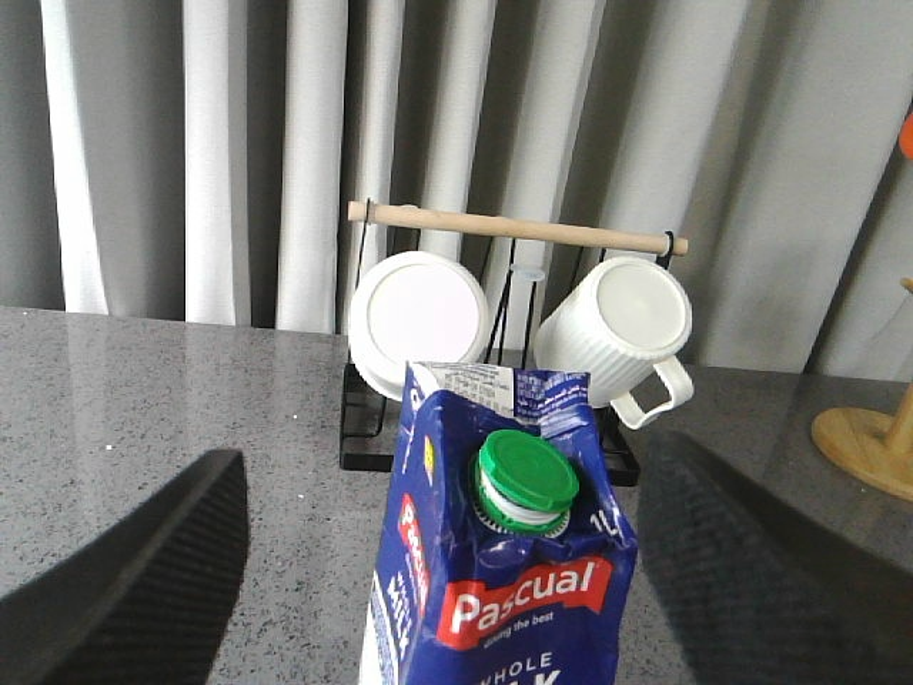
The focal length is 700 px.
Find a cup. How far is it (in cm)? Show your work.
Position in the image: (619, 328)
Opposite edges: (573, 292), (688, 398)
Size in the image = √((688 - 573)² + (398 - 292)²) = 156 px
True size ≈ 10.0 cm
Depth = focal length × true size / size in the image = 700 × 10.0 / 156 = 44.9 cm
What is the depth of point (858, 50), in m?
0.616
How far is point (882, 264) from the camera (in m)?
0.718
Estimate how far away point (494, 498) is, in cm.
19.8
